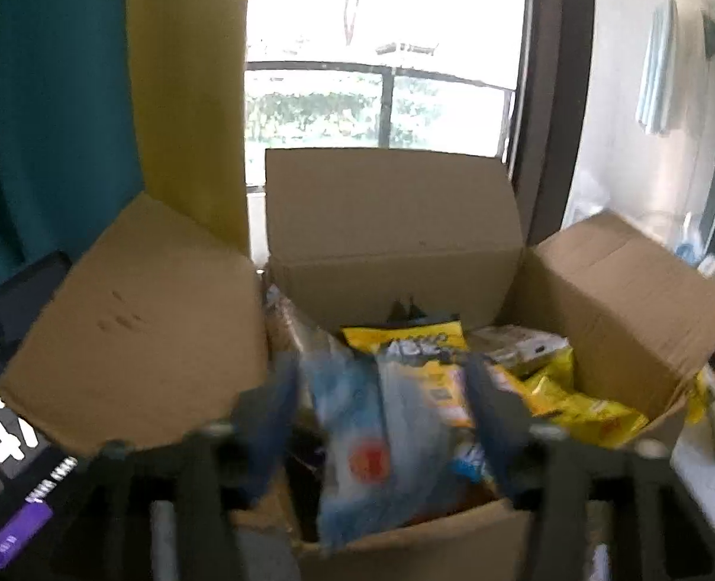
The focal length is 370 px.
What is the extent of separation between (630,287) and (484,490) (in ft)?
0.750

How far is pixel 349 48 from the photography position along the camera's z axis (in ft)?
4.690

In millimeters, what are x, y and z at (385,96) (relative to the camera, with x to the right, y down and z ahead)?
(126, -952, 1595)

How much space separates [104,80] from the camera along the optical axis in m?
0.150

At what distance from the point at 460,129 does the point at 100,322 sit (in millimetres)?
2023

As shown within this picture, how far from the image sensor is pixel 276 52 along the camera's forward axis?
1362 millimetres

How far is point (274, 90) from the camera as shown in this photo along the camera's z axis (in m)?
1.462

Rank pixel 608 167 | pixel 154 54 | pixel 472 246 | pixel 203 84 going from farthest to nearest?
pixel 608 167
pixel 472 246
pixel 203 84
pixel 154 54

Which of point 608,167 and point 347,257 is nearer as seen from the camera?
point 347,257

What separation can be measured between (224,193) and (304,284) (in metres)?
0.104

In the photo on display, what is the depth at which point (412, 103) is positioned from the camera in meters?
1.669

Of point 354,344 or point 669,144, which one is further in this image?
point 669,144

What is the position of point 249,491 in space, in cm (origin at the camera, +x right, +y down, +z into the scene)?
(-2.4, 4.4, 6.8)

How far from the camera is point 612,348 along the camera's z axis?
9.68 inches

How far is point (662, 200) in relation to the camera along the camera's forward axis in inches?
52.59

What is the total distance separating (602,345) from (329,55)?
1.669 m

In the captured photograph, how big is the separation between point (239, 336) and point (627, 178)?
85.92 inches

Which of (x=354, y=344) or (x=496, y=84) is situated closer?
(x=354, y=344)

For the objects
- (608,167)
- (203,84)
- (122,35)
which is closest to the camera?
(122,35)

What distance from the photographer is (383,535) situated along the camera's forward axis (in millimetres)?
114

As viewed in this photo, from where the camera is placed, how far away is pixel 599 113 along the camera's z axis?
159.1 centimetres

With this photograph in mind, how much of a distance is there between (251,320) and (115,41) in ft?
0.649

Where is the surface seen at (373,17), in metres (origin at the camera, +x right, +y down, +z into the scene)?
(0.058, -1.284, 1.356)
